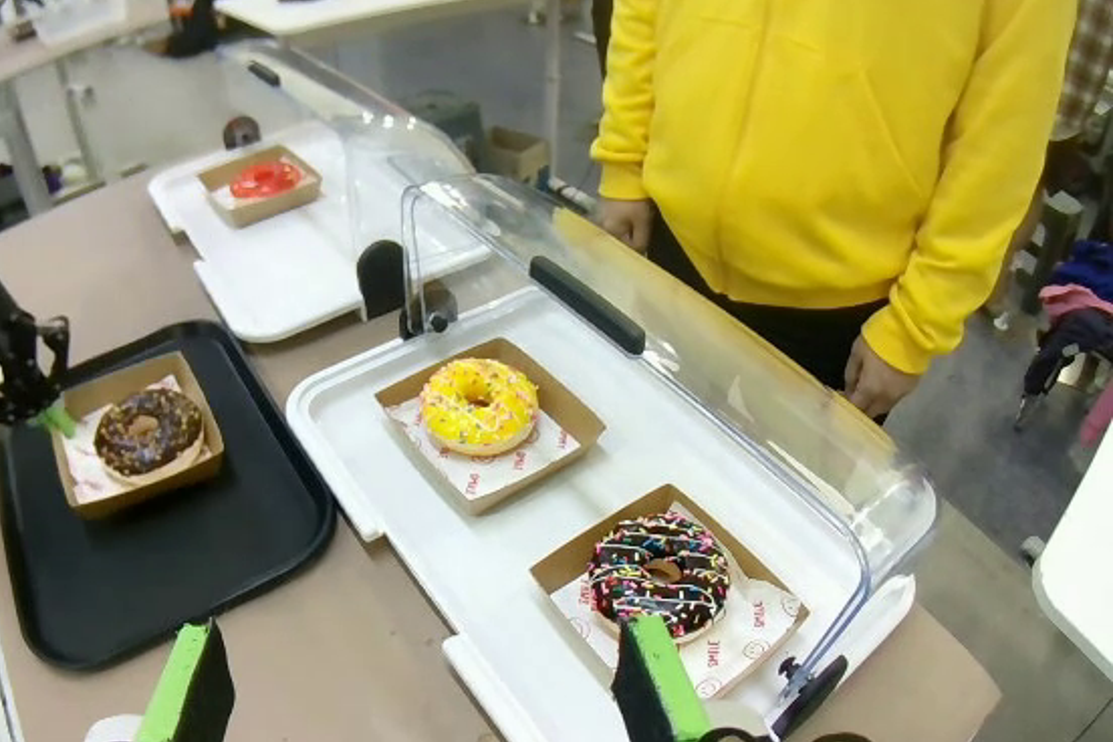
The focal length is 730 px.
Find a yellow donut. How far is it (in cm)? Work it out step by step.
Pixel: (478, 402)
Edges: (422, 407), (537, 407)
Size in the image = 537 - 422 = 115 px
Real size ≈ 9.0 cm
Depth = focal length × real size / size in the image = 730 × 9.0 / 115 = 57.1 cm
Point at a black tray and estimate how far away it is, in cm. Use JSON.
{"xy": [107, 587], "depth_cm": 49.9}
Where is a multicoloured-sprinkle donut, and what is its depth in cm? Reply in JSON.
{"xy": [684, 587], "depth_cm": 43.8}
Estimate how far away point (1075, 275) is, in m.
1.568
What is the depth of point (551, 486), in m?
0.553
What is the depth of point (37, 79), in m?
2.512
